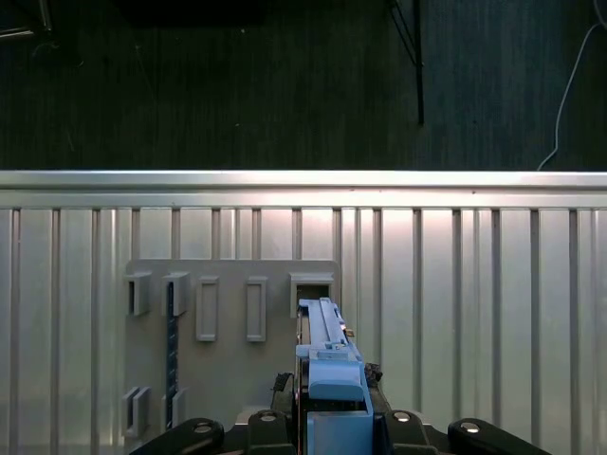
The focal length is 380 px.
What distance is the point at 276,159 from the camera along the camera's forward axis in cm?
120.0

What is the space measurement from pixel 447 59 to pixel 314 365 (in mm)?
1336

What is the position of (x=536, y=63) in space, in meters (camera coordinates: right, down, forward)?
(0.772, -0.559, 1.232)

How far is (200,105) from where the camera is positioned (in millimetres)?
1199

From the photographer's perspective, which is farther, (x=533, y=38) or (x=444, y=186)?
(x=533, y=38)

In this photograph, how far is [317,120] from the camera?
3.945ft

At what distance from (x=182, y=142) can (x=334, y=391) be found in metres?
1.20

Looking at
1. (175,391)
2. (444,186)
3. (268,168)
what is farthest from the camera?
(268,168)

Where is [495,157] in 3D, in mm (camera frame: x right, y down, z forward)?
(627, -243, 1219)

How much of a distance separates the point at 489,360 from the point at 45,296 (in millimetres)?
441

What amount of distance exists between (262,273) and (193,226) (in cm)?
8.2

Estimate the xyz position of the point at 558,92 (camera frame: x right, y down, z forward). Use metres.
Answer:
(0.843, -0.464, 1.229)

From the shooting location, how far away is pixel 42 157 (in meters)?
1.20

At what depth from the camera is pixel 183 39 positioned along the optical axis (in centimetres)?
120.1

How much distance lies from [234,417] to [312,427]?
0.28 metres

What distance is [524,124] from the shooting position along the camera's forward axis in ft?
4.01

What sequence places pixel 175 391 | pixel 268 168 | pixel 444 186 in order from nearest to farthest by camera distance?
pixel 175 391 < pixel 444 186 < pixel 268 168

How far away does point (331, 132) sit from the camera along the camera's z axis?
3.947 ft

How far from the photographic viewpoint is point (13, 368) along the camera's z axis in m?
0.36

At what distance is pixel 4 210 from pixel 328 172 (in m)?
0.32

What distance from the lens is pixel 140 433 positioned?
347 millimetres

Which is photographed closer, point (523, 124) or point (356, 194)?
point (356, 194)
